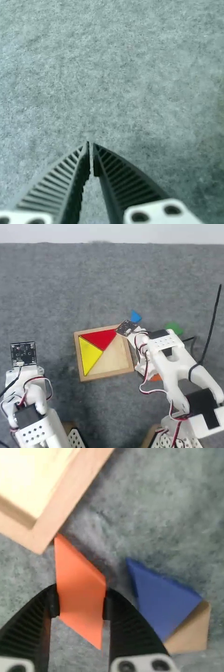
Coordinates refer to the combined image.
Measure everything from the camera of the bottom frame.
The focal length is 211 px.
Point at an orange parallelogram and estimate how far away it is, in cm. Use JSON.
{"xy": [77, 578], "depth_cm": 10.6}
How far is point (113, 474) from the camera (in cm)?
9.0
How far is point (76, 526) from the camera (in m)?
0.103
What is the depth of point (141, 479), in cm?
9.1
